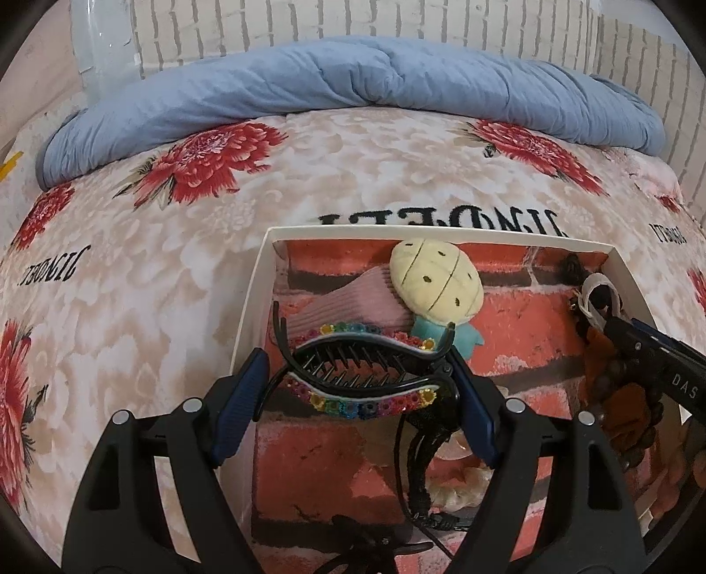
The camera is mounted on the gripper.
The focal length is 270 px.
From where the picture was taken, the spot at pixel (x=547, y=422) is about 6.2 centimeters away.
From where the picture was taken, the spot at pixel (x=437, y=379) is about 9.3 centimeters away.
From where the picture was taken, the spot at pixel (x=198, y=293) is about 18.1 centimeters away.
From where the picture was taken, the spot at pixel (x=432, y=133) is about 37.4 centimeters away.
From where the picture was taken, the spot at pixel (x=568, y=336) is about 15.8 centimeters away.
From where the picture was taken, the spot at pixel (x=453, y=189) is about 26.4 centimeters away.
